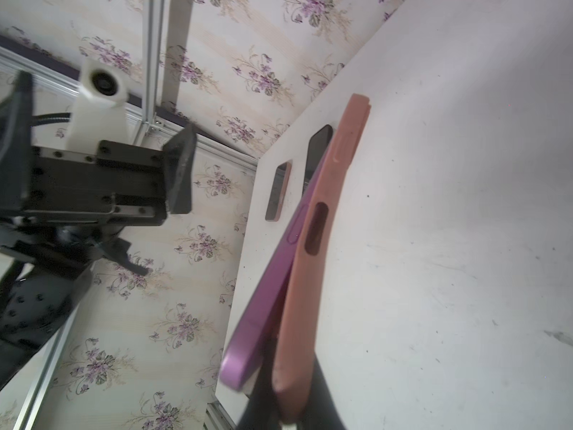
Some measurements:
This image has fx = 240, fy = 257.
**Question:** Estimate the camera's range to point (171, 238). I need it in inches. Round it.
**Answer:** 30 in

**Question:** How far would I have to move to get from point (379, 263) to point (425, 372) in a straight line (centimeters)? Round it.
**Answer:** 11 cm

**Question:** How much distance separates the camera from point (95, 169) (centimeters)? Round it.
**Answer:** 21 cm

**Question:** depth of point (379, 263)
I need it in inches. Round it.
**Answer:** 12 in

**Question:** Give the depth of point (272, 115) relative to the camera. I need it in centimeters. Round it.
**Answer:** 73 cm

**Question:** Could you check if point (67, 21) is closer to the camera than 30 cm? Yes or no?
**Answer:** No

